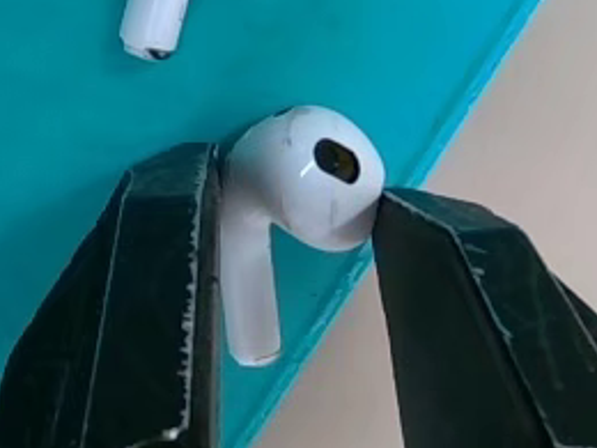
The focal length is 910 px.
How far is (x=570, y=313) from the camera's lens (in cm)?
7.4

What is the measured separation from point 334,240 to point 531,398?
0.036 meters

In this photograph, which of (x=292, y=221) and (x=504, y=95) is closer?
(x=292, y=221)

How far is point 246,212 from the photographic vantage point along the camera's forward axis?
0.100 meters

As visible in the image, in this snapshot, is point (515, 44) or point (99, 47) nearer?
point (99, 47)

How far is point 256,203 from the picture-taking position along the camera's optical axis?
0.323 feet

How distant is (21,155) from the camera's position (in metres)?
0.096

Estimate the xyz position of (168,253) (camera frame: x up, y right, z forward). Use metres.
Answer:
(-0.002, -0.010, 0.073)

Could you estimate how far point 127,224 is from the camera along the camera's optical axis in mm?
79

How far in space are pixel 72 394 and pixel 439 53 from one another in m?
0.065

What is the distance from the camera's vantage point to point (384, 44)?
10.5 centimetres

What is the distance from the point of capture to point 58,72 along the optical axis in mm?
93

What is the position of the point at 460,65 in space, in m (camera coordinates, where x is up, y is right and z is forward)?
(0.019, 0.020, 0.111)

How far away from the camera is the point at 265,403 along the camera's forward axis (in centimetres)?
11.9

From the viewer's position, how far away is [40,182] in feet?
0.322

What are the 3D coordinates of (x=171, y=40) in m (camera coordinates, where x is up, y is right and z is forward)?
(0.019, -0.013, 0.091)
